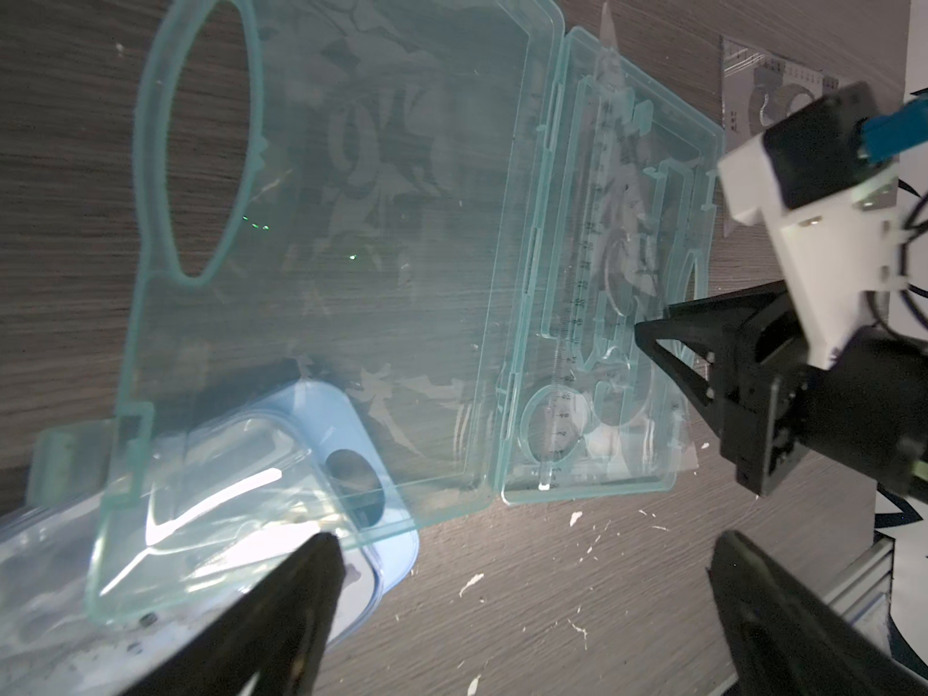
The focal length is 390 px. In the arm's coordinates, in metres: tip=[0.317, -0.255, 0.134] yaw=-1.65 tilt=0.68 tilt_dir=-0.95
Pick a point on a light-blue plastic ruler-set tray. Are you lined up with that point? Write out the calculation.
Light-blue plastic ruler-set tray: at (391, 366)
Spot straight below the gripper: (393, 435)
Gap right in the image ≈ 0.000 m
Gap up in the image ≈ 0.033 m
Image right, in the arm's axes = (cos(yaw), sin(yaw)) = (cos(-1.65), sin(-1.65)) = (-0.079, -0.997)
Image up, in the arm's axes = (-sin(yaw), cos(yaw)) = (0.997, -0.079)
Move = gap right · image right + gap up · image up = 0.000 · (-0.079, -0.997) + 0.033 · (0.997, -0.079) = (0.033, -0.003) m
New position = tip + move = (0.317, -0.255) + (0.033, -0.003) = (0.350, -0.258) m
Distance to move = √(0.033² + (-0.003)²) = 0.033 m
Lined up (within 0.02 m)? 0.033 ≥ 0.02, so no
